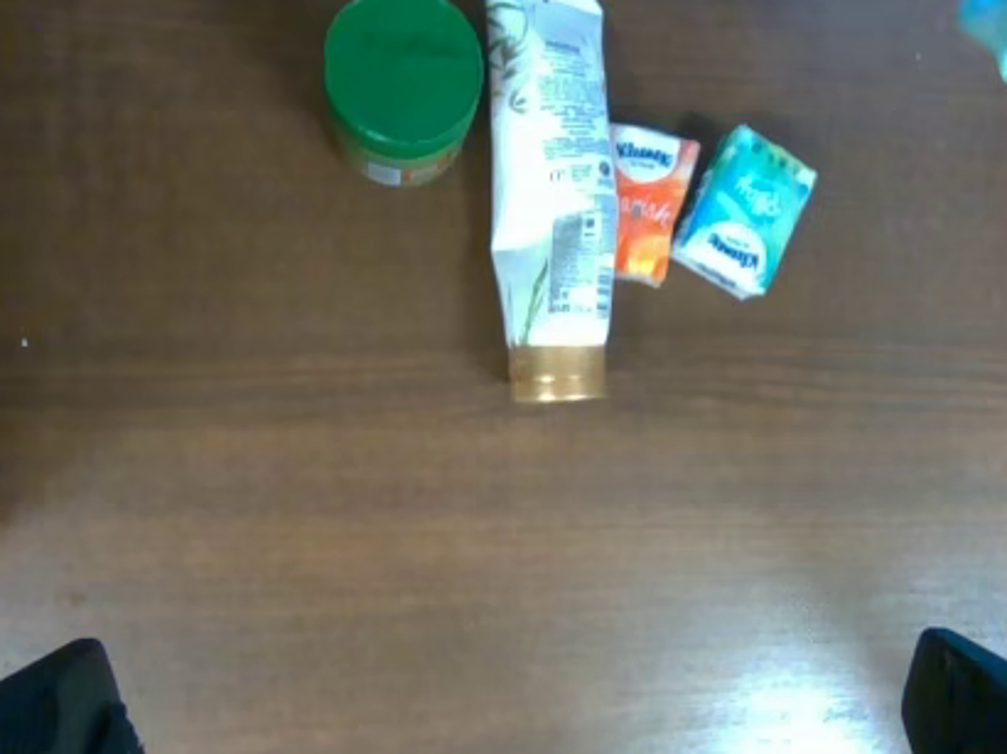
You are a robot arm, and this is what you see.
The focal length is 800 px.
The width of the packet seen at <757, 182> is 5.2 cm.
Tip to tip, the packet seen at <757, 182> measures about 7.6 cm.
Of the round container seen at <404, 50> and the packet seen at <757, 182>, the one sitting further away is the packet.
